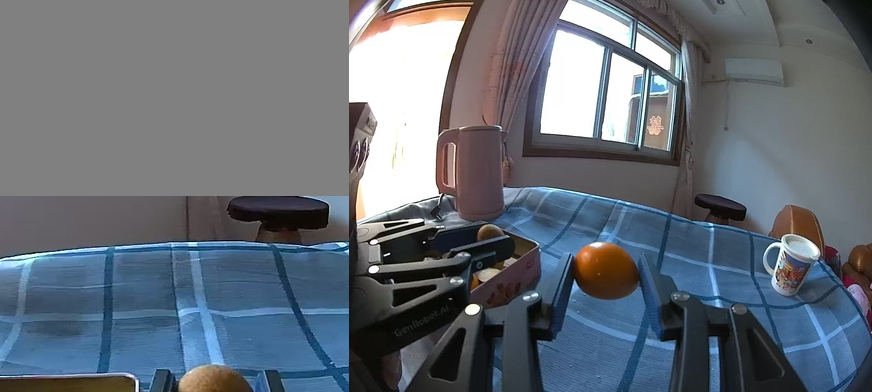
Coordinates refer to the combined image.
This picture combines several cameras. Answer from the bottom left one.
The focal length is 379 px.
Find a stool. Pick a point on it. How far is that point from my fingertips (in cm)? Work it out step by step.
Where the fingertips would meet: at (210, 382), depth ≈ 13.1 cm
Stool: at (277, 214), depth ≈ 212.0 cm
Forward = object depth − fingertip depth = 212.0 − 13.1 = 198.9 cm
Right of the fingertips ≈ 38.3 cm
Down from the fingertips ≈ -43.3 cm
Distance = √(forward² + right² + down²) = √(198.9² + 38.3² + (-43.3)²) = 207.1 cm
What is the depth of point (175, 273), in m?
0.442
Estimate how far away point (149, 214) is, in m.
2.138
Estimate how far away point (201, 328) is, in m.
0.373
